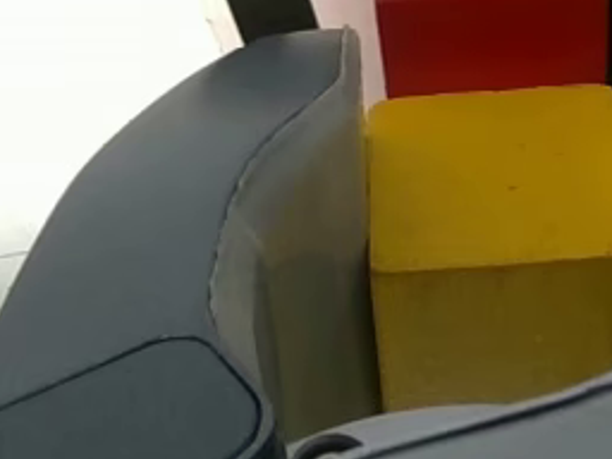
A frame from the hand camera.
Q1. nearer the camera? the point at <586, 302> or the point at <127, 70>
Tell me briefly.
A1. Looks like the point at <586, 302>.

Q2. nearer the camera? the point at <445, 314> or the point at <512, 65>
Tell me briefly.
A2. Looks like the point at <445, 314>.

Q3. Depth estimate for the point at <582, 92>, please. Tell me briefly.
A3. About 14.2 centimetres.

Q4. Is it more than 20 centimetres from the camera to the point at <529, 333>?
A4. No

